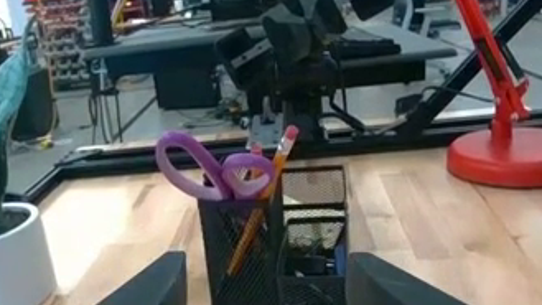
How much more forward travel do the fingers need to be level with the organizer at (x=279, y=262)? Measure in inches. approximately 10 in
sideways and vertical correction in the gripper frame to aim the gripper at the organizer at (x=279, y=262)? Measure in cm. 3 cm right, then 14 cm down
